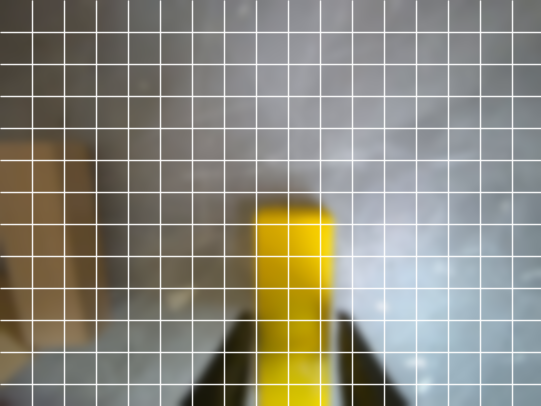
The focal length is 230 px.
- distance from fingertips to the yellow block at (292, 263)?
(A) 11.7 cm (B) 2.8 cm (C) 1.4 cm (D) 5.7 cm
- B
